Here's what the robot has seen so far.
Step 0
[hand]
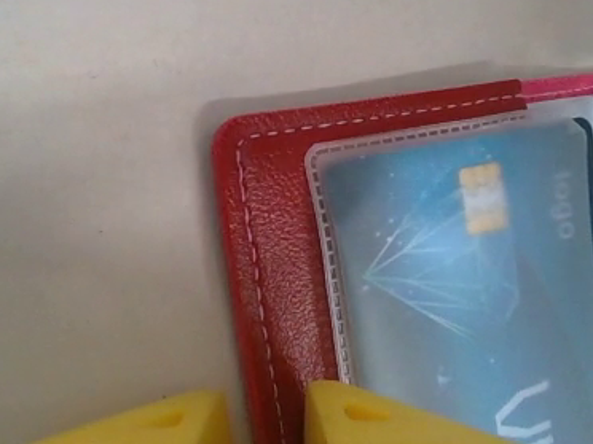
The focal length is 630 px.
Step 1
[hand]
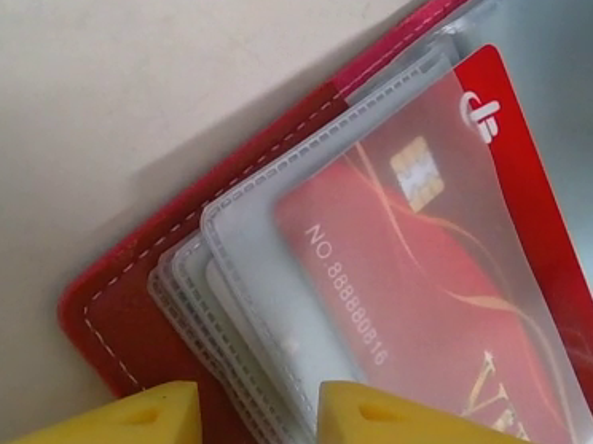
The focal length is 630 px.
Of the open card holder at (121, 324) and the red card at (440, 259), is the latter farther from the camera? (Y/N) Y
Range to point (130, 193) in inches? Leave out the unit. 3.6
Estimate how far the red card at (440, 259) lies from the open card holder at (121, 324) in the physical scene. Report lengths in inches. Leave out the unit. 2.2
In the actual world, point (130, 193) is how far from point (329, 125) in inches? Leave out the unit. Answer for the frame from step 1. 1.3
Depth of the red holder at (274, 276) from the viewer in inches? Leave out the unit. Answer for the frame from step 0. 3.7
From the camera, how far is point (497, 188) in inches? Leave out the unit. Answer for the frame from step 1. 4.7
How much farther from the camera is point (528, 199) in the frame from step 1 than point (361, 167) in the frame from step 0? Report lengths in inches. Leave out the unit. 0.9
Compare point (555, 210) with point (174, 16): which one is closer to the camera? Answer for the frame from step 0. point (174, 16)
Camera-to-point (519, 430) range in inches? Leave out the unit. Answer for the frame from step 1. 4.9
